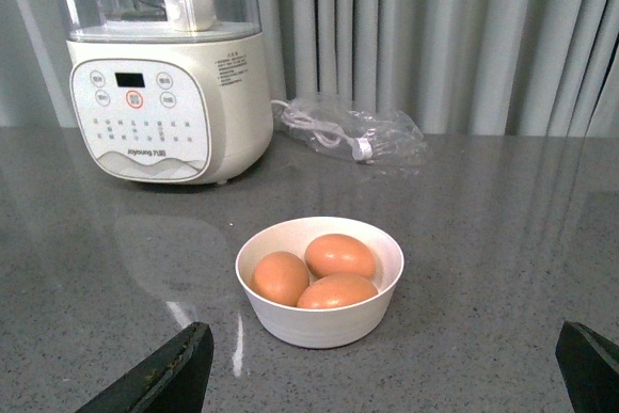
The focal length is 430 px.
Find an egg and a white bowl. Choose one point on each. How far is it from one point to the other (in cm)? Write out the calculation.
Egg: pixel (281, 279), depth ≈ 29.5 cm
White bowl: pixel (300, 327), depth ≈ 27.0 cm
Offset across the image ≈ 3.2 cm
Depth offset = 29.5 − 27.0 = 2.5 cm
Distance = √(offset across the image² + depth offset²) = √(3.2² + 2.5²) = 4.1 cm
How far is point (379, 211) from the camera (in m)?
0.474
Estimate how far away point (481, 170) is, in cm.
58.3
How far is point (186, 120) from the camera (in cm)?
44.9
